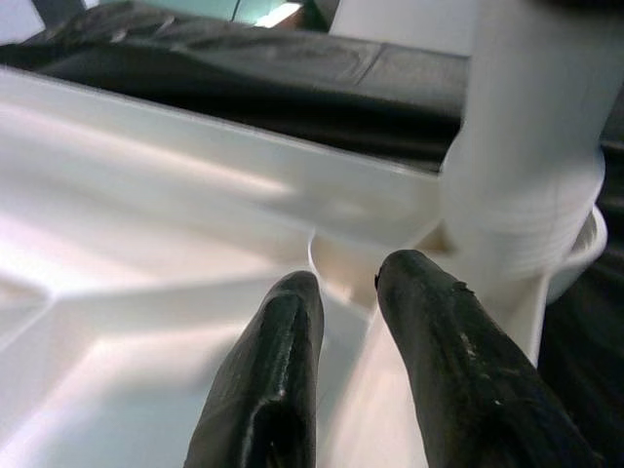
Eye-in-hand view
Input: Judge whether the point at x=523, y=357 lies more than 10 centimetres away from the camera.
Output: no
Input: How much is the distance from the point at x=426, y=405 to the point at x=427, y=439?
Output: Looks like 0.6 centimetres.
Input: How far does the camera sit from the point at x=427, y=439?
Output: The point at x=427, y=439 sits about 6.6 centimetres away.
